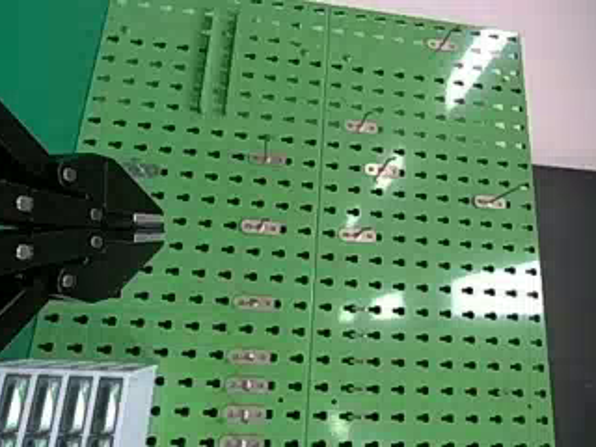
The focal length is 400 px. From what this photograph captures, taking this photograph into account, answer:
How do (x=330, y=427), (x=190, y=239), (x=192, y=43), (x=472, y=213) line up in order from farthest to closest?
(x=192, y=43)
(x=472, y=213)
(x=190, y=239)
(x=330, y=427)

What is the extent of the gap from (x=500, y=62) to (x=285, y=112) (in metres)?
0.56

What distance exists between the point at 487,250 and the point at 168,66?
79.7 centimetres

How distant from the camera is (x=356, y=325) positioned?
0.78m

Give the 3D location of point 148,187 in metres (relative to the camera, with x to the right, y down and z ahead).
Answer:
(-0.298, -0.072, 0.824)

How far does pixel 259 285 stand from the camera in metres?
0.79

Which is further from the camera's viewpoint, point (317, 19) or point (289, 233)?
point (317, 19)

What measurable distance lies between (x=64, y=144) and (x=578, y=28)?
1.41 m

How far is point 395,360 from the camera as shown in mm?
786

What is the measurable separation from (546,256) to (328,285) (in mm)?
528

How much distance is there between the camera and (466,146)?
897mm

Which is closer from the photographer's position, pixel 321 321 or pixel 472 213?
pixel 321 321

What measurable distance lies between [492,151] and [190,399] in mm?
820

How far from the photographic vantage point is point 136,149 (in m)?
0.84

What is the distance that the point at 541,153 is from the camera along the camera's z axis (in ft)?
3.37

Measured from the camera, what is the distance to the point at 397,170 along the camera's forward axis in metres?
0.87

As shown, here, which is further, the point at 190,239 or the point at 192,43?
the point at 192,43

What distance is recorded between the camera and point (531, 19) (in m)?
1.14

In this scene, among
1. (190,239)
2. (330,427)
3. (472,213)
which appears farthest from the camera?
(472,213)

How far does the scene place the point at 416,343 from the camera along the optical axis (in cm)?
77.9

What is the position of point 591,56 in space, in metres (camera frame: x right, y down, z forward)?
(0.867, -0.493, 1.127)

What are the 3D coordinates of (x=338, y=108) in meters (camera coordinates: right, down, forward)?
(0.091, -0.256, 0.898)

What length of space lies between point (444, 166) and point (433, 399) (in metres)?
0.49
